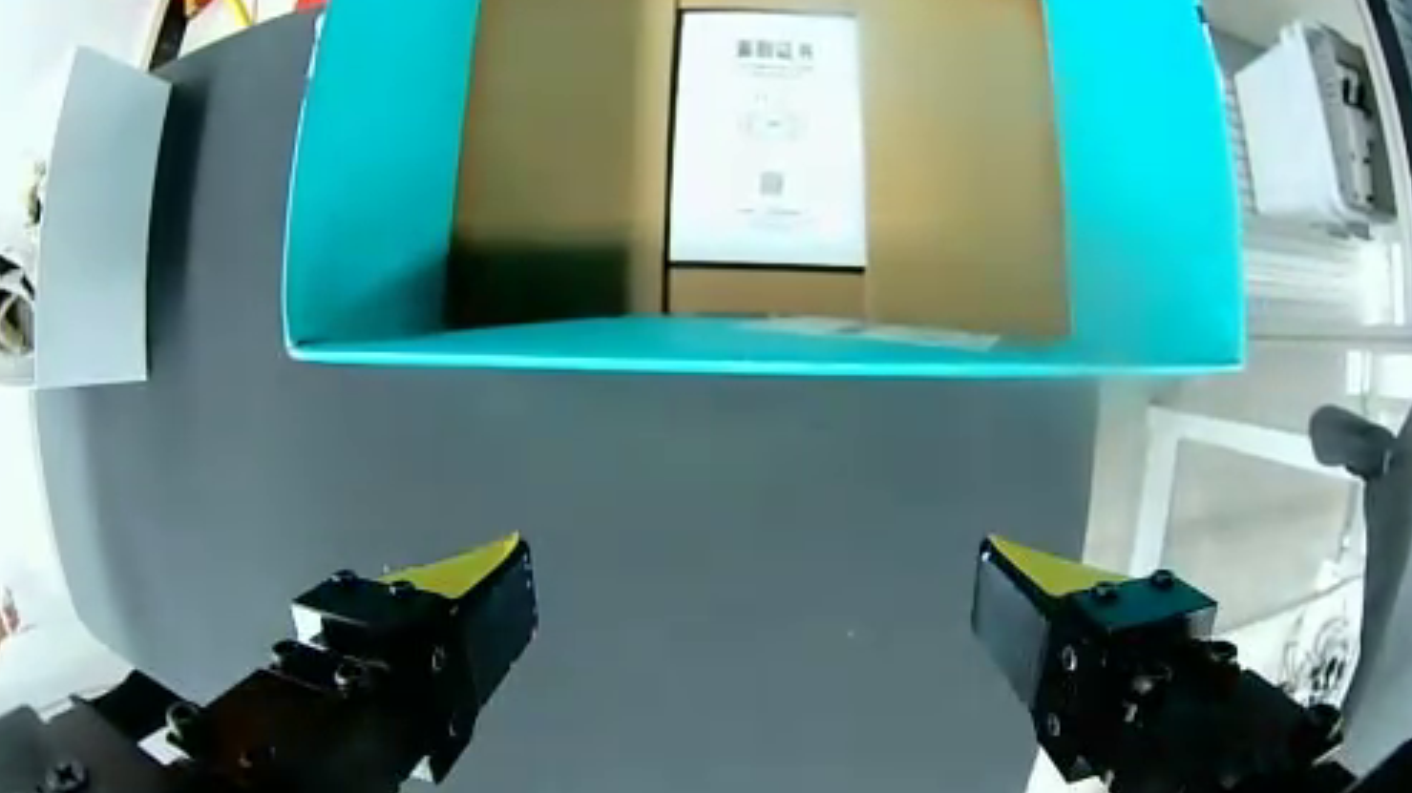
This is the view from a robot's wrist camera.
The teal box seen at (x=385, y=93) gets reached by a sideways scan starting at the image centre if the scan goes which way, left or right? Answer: left
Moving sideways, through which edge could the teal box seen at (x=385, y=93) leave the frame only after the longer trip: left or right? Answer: right
